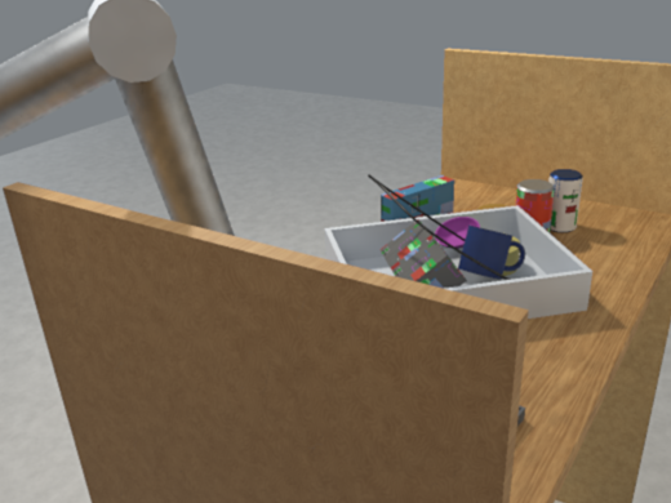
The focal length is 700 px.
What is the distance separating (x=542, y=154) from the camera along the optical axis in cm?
165.0

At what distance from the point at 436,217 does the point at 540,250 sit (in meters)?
0.209

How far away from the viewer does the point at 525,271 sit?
1327 mm

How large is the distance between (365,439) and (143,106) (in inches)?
16.13

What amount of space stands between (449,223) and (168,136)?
0.730 metres

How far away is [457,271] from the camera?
117.9 cm

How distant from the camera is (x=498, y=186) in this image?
1.740 m

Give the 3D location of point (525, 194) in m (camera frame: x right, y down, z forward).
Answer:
(0.384, -0.115, 1.417)

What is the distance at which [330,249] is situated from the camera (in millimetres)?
1322

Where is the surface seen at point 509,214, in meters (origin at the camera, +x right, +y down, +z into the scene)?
(0.353, -0.074, 1.424)

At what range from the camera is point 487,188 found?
68.02 inches

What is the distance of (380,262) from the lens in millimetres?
1387

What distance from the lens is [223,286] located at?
651mm

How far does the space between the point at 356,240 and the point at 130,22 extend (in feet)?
2.494

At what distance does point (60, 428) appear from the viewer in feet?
7.959

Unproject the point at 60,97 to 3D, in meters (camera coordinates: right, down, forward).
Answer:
(-0.283, -0.159, 0.732)
